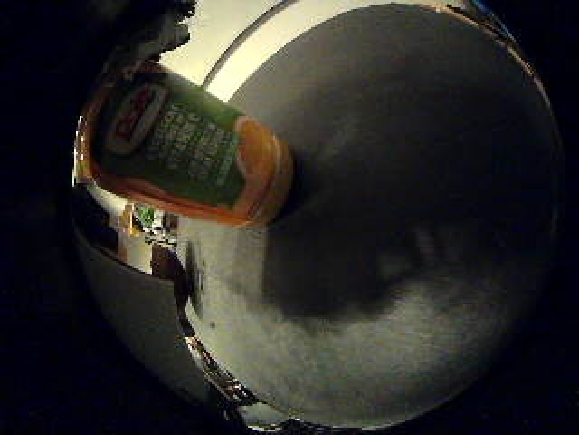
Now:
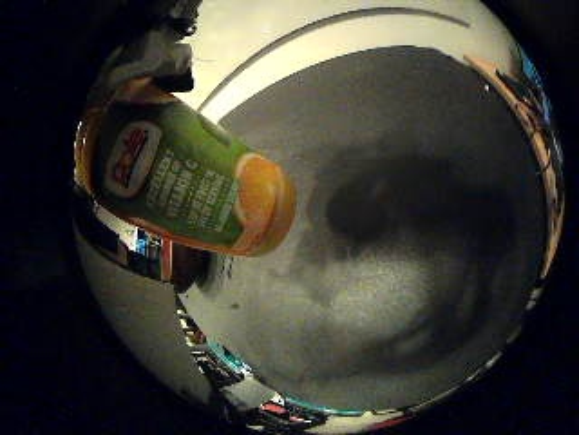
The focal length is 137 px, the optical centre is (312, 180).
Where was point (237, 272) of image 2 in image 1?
[204, 282]
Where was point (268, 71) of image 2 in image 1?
[228, 79]
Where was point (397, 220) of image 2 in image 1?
[355, 150]
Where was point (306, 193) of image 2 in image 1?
hidden
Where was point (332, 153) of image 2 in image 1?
[269, 113]
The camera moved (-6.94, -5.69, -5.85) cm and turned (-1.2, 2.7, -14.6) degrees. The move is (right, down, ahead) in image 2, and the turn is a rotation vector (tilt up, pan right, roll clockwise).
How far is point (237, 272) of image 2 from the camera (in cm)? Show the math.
Same point in image 1: (204, 282)
Lens distortion: too large to triangulate
Estimated depth ≈ 18.9 cm
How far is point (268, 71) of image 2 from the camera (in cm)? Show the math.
Same point in image 1: (228, 79)
Lens distortion: too large to triangulate
Estimated depth ≈ 48.0 cm
